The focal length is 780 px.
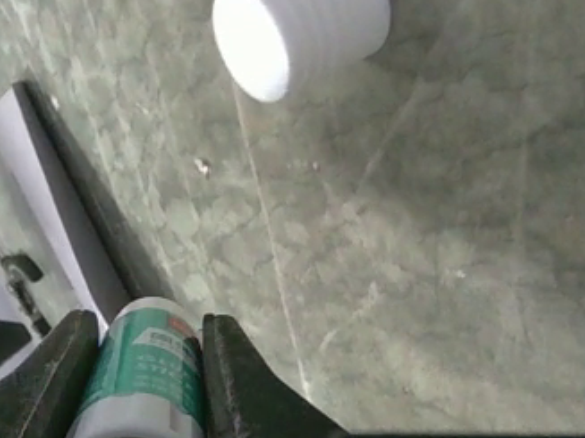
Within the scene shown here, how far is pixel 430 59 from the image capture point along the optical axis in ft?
0.403

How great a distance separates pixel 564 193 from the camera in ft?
0.376

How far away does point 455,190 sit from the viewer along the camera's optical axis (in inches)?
5.24

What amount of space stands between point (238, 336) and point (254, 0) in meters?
0.052

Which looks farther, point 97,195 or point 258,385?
point 97,195

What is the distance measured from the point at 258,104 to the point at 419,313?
0.056m

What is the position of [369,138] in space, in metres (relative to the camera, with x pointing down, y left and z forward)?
(-0.015, -0.013, 0.145)

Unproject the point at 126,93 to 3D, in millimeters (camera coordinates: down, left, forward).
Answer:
(-38, 51, 231)

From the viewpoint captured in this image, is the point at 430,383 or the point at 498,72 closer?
the point at 498,72

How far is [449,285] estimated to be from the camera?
146mm

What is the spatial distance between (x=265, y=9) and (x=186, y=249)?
148 millimetres

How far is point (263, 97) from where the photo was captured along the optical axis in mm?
125

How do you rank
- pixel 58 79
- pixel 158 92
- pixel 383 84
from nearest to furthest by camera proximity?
pixel 383 84 < pixel 158 92 < pixel 58 79

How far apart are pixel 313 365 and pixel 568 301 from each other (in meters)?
0.100

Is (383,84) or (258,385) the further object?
(383,84)

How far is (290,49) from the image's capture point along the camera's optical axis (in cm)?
11.5

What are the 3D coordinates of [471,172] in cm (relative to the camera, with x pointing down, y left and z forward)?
(-0.7, -2.8, 12.8)

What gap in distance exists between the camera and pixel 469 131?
12.3cm

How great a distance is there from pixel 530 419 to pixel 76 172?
226mm

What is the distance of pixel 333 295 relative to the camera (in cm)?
18.5

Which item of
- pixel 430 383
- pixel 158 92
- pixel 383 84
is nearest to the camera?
pixel 383 84

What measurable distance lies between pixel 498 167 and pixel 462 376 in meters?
0.053

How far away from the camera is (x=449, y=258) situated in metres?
0.142
